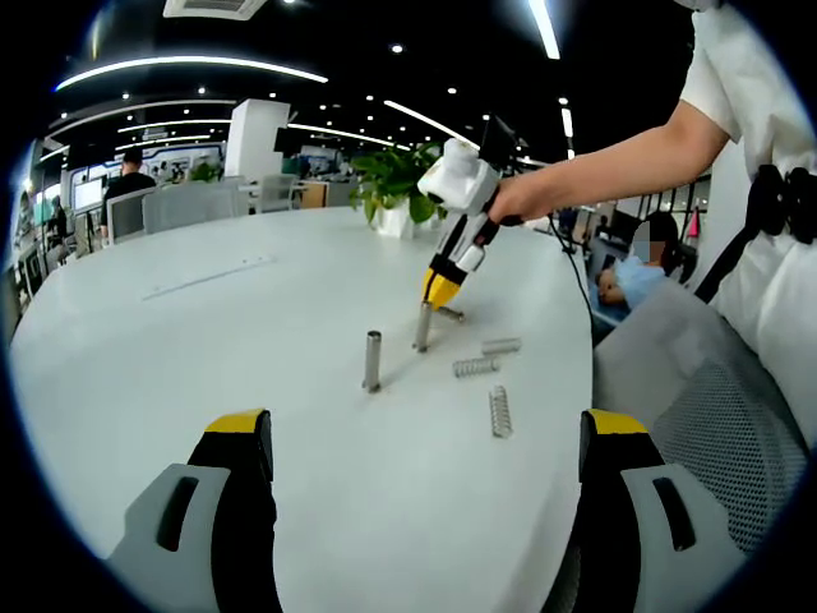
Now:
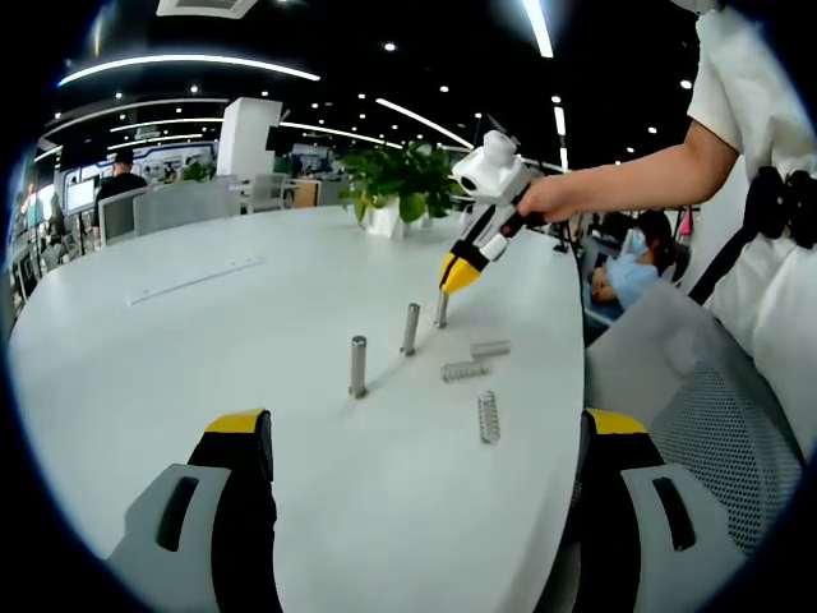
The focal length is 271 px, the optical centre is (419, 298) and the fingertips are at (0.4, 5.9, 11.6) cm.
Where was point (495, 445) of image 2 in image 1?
[507, 439]
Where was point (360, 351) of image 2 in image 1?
[375, 346]
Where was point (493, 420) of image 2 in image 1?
[504, 415]
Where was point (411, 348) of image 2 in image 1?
[424, 344]
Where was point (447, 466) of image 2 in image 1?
[459, 461]
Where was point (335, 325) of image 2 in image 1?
[343, 323]
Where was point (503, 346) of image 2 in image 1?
[513, 344]
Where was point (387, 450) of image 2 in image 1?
[399, 444]
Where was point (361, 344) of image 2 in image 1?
[377, 338]
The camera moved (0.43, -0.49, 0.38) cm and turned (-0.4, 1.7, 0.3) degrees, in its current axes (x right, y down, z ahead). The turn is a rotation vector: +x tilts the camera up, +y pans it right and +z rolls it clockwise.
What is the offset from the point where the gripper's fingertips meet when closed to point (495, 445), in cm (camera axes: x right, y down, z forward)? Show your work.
Same point in image 1: (507, 439)
Lens distortion: large, but it has little effect on this depth
With the camera's turn undone = (507, 439) rotated by (0.4, -1.7, -0.3) degrees = (499, 435)
Shift in y = 435 - 445 = -10 px
Pixels from centre = 435 - 298 = 137 px
Depth = (focal length × move down - pixels from centre × move ahead) / shift = (271 × (-0.49) - 137 × 0.38) / (-10) = (-132.79 - 52.06) / (-10) = -184.85 / (-10) = 18.5 cm
Right of the camera ≈ 6.0 cm
Down from the camera ≈ 11.6 cm
From the fingertips = (right, down, depth) - fingertips = (6.0, 11.6, 18.5) - (0.4, 5.9, 11.6) = (5.6, 5.7, 6.9) cm
Between the fingers? no
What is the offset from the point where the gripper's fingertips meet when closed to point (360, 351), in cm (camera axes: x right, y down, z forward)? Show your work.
Same point in image 1: (375, 346)
Lens distortion: small
With the camera's turn undone = (375, 346) rotated by (0.4, -1.7, -0.3) degrees = (367, 345)
Shift in x = 367 - 360 = 7 px, too small to triangulate
Depth by eye ≈ 20.0 cm
Right of the camera ≈ -4.5 cm
Down from the camera ≈ 4.1 cm
From the fingertips = (right, down, depth) - fingertips = (-4.5, 4.1, 20.0) - (0.4, 5.9, 11.6) = (-4.9, -1.8, 8.4) cm
Between the fingers? no
